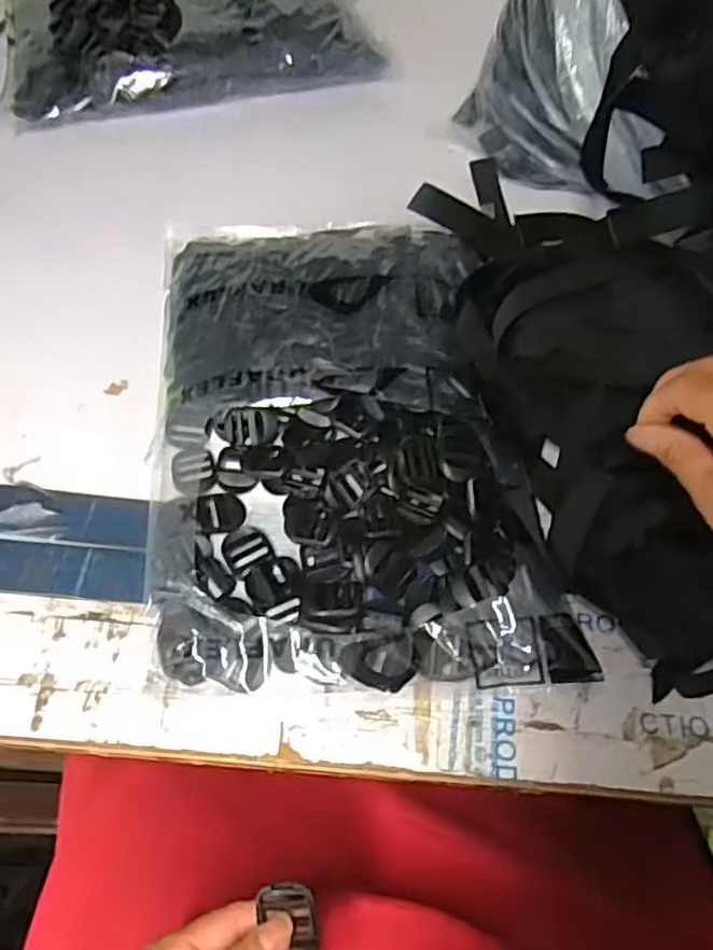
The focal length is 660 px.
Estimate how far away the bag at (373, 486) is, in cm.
48.2
